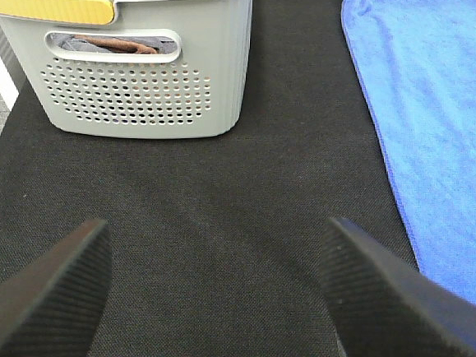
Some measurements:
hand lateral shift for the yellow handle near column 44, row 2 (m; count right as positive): -0.133
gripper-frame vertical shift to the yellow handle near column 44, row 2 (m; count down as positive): -0.060
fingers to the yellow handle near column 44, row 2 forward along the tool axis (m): 0.246
